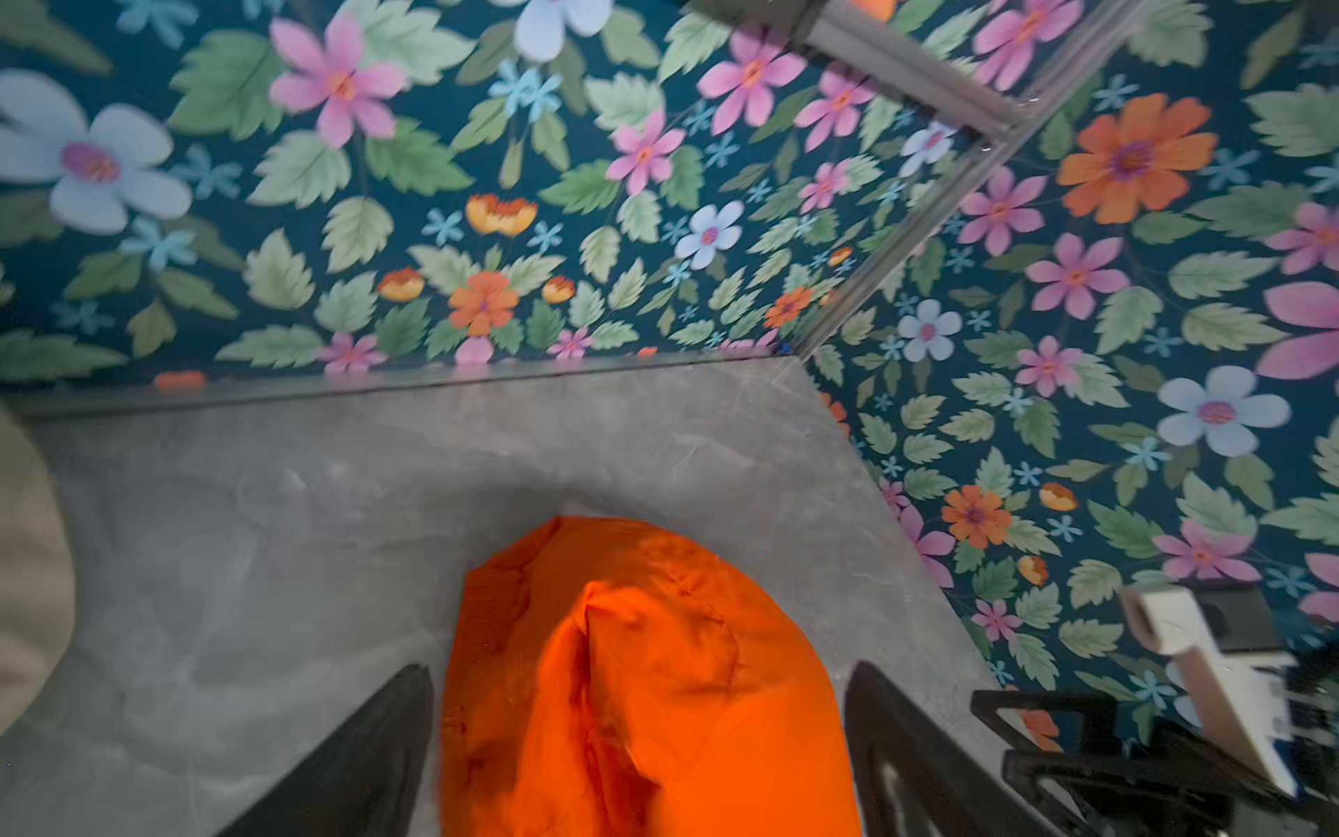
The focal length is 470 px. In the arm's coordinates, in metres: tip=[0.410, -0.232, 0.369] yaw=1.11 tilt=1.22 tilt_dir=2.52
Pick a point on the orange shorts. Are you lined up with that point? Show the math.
Orange shorts: at (621, 727)
Going straight down, the gripper lands at: (444, 816)
Gap right in the image ≈ 0.060 m
Gap up in the image ≈ 0.025 m
Image right, in the arm's axes = (cos(yaw), sin(yaw)) = (cos(1.11), sin(1.11)) = (0.445, 0.896)
Image up, in the arm's axes = (-sin(yaw), cos(yaw)) = (-0.896, 0.445)
Move = gap right * image right + gap up * image up = 0.060 * (0.445, 0.896) + 0.025 * (-0.896, 0.445) = (0.004, 0.065) m
Goal = tip + move = (0.410, -0.232) + (0.004, 0.065) = (0.414, -0.167) m
Distance to move = sqrt(0.004^2 + 0.065^2) = 0.065 m
Lined up (within 0.02 m)? 0.065 >= 0.02, so no
